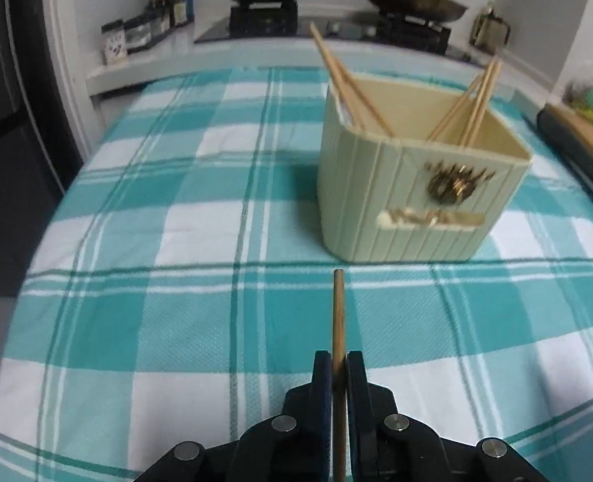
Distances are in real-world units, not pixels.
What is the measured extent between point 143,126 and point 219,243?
30.8 cm

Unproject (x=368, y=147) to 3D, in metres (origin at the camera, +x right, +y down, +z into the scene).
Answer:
(0.043, -0.059, 0.186)

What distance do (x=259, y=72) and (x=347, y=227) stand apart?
1.600ft

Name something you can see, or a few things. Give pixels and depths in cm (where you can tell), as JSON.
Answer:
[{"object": "pale green ribbed utensil box", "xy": [419, 182], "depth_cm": 20.2}, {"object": "wooden chopstick", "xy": [338, 310]}]

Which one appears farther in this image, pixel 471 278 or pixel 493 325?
pixel 471 278

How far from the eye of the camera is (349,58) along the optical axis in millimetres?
577

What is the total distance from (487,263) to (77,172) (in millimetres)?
858

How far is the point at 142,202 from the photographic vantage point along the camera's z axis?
0.320 metres

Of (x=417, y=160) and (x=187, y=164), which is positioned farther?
(x=187, y=164)

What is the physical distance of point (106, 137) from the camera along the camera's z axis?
1.415 ft

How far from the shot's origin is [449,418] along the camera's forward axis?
17.8cm

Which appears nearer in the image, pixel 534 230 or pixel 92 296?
pixel 92 296

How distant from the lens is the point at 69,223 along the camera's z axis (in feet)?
0.988

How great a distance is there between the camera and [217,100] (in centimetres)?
49.0

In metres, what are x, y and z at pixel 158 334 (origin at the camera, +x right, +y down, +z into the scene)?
(-0.109, 0.069, 0.222)

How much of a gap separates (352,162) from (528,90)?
0.784 metres

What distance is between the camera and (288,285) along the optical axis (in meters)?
0.254

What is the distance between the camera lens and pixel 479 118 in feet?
0.832
